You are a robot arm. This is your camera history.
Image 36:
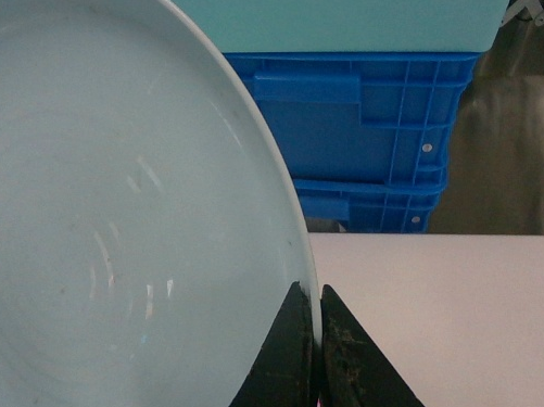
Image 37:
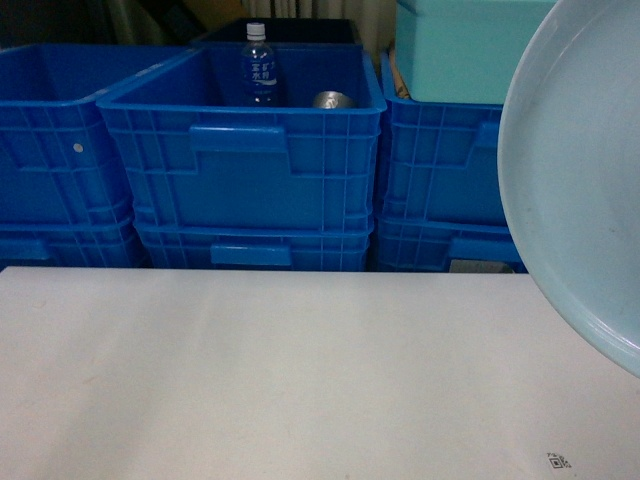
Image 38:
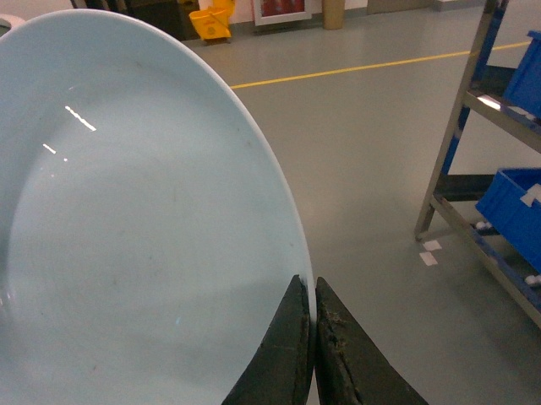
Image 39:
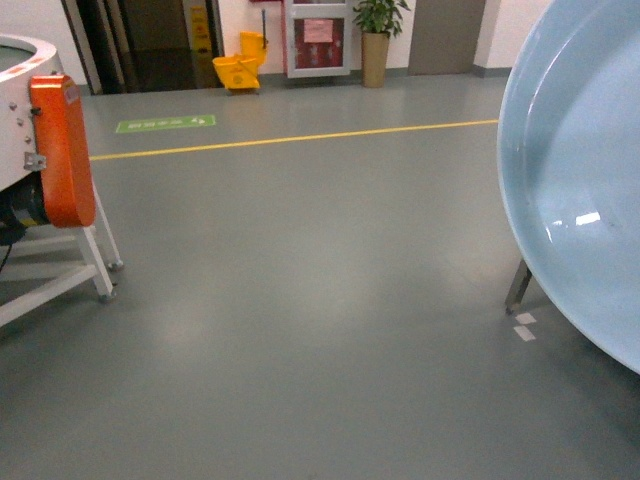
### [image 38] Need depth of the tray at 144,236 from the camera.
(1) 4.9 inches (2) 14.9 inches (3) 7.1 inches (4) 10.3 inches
(1) 4.9 inches

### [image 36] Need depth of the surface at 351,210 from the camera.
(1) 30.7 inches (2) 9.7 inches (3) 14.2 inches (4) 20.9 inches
(4) 20.9 inches

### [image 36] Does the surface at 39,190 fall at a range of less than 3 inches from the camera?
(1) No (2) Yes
(1) No

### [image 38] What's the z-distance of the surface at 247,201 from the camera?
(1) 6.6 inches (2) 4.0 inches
(2) 4.0 inches

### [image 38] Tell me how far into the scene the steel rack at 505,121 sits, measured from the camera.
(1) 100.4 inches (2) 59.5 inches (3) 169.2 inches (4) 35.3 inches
(4) 35.3 inches

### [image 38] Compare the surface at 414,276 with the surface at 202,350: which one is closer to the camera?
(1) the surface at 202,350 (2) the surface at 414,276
(1) the surface at 202,350

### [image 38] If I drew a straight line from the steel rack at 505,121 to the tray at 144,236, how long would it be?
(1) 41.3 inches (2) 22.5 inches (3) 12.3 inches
(1) 41.3 inches

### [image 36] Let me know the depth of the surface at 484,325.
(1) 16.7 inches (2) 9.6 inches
(1) 16.7 inches

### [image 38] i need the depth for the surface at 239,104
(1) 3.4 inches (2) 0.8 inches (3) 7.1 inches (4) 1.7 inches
(1) 3.4 inches

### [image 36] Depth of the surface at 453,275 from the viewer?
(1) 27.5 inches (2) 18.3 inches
(2) 18.3 inches

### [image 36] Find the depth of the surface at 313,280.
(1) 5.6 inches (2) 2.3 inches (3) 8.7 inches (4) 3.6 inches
(4) 3.6 inches

